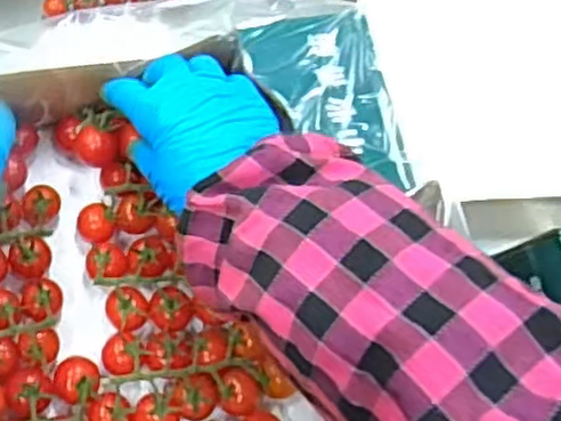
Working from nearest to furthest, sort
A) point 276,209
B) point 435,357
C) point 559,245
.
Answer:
1. point 435,357
2. point 276,209
3. point 559,245

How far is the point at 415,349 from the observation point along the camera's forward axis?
1.001ft

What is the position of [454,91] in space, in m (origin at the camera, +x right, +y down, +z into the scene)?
(0.178, -0.129, 0.860)

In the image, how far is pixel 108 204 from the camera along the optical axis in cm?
44.4

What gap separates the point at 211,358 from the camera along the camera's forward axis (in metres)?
0.445

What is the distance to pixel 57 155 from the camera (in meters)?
0.472

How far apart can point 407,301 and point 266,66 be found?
177mm

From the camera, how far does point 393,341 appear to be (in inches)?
12.13

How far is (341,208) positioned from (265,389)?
15.6 cm

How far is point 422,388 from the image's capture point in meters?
0.302

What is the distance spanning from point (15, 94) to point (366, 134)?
0.204 meters

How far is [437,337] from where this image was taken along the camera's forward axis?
0.306m

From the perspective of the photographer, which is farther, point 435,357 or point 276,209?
point 276,209

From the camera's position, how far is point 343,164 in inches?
14.57

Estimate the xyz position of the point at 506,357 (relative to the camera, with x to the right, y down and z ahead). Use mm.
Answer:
(81, 55, 312)

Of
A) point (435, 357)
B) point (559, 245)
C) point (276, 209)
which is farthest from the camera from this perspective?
point (559, 245)

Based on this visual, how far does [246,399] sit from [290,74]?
0.189 m

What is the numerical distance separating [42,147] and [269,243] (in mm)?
208

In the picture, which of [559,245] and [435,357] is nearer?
[435,357]

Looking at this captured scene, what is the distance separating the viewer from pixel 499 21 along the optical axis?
0.883 meters

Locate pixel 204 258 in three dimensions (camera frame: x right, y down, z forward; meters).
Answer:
(-0.038, 0.023, 0.363)
